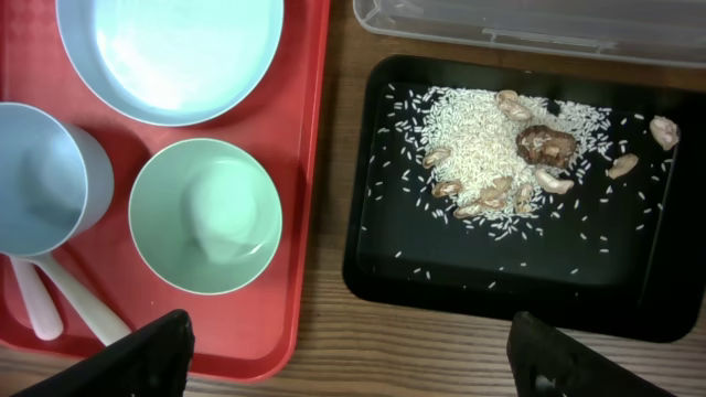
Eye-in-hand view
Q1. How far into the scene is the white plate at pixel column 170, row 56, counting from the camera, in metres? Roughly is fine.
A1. around 0.30 m

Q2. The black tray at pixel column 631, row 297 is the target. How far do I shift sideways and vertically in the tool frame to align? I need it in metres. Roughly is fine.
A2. 0.24 m to the right and 0.13 m down

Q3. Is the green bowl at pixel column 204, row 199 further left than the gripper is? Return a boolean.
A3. true

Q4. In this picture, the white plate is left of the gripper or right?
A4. left

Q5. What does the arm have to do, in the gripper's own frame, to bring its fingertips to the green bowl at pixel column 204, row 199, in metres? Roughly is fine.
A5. 0.13 m to the left, 0.06 m down and 0.21 m forward

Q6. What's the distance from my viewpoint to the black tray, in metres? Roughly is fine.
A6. around 0.30 m

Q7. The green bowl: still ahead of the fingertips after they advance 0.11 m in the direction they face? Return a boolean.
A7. true

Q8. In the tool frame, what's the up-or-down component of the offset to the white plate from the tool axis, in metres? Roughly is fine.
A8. 0.05 m up

